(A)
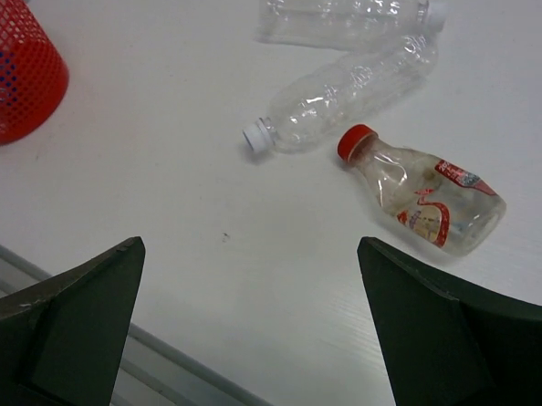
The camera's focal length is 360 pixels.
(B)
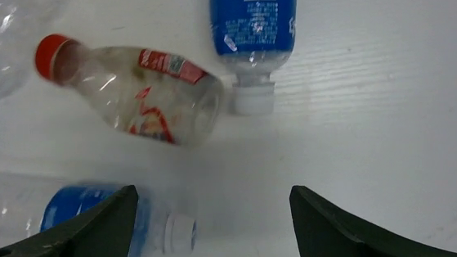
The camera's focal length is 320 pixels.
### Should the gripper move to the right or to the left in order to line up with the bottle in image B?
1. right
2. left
2

